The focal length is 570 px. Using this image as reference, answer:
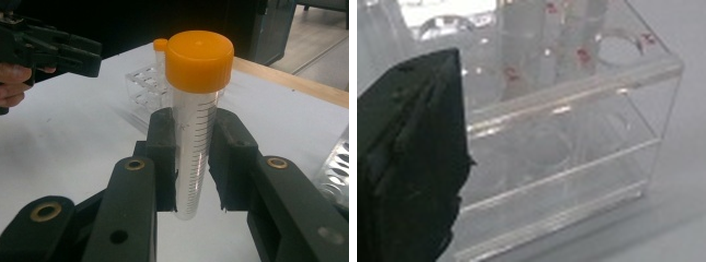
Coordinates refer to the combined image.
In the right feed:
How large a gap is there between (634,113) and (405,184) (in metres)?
0.137

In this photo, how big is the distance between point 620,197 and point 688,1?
0.143m

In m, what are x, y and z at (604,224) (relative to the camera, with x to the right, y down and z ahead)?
(0.029, 0.035, 0.221)

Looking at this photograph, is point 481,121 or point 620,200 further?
point 620,200

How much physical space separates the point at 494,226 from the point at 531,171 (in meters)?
0.032

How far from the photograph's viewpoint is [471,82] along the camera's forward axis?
17.2 cm

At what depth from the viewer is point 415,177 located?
7.8 cm

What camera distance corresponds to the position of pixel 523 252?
0.214 meters

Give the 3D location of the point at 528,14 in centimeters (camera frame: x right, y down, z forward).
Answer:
(0.0, -3.7, 17.9)

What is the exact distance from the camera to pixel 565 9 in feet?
0.623

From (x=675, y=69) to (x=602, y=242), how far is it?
75 mm

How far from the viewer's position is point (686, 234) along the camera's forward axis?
8.60 inches

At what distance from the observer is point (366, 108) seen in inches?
3.12

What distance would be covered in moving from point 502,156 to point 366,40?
12.3cm

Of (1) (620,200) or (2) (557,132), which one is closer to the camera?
(2) (557,132)

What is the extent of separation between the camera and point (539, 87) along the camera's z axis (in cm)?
17.2

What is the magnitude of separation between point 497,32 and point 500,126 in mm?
37

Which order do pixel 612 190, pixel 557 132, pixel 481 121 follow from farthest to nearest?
1. pixel 612 190
2. pixel 557 132
3. pixel 481 121

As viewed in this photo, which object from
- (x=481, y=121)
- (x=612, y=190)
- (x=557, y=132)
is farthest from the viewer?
(x=612, y=190)

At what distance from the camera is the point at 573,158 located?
19.7cm

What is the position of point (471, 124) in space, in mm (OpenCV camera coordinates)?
(-16, -2, 159)

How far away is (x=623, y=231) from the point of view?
21.9 cm
